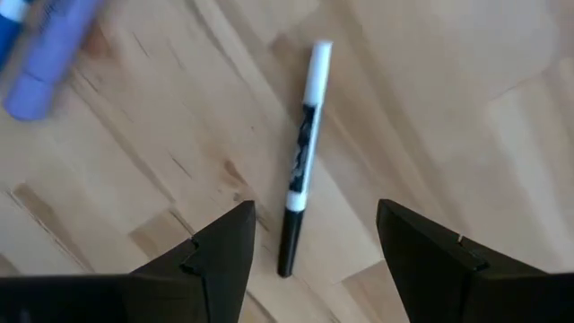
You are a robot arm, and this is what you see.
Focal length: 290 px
1. If the camera pans left, will the blue marker @ (9, 36) drift toward the middle of the frame?
yes
2. If the blue marker @ (9, 36) switched sides relative to the gripper, would it end up on the camera's left?
no
3. In standard image coordinates, is the x value of the lilac marker @ (70, 13) greater than half the image width?
no
4. For someone facing the lens head-on, which arm, left or right, could reach the lilac marker @ (70, 13) without crossing their body?
right
